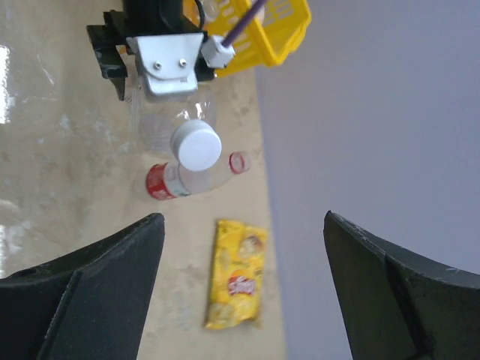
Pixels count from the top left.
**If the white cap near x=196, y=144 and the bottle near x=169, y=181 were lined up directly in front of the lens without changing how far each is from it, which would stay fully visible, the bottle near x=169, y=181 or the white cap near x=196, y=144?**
the white cap

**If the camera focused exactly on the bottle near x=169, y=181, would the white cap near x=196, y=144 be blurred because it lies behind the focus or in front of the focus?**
in front of the focus

